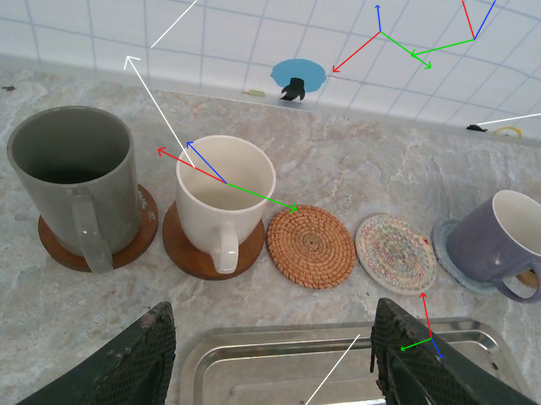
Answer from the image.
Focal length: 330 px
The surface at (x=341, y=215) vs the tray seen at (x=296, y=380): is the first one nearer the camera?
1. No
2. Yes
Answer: 1
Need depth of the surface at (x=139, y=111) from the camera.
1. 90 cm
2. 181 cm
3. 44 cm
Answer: 3
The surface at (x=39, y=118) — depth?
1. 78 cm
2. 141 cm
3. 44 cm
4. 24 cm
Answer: 4
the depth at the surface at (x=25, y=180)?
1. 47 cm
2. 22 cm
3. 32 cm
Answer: 2
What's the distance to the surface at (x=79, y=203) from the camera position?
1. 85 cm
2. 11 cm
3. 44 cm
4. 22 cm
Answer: 4
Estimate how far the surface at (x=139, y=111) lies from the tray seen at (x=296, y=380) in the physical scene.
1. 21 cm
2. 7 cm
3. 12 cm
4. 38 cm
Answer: 4
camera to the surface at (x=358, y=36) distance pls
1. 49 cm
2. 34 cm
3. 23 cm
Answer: 1
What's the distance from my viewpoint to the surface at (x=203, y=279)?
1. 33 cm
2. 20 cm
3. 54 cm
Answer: 1
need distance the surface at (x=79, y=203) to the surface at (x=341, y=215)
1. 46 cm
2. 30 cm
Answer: 2
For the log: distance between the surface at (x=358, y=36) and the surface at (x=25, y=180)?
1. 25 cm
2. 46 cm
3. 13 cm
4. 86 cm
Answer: 2
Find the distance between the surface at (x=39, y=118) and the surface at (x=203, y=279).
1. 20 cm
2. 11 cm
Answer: 1
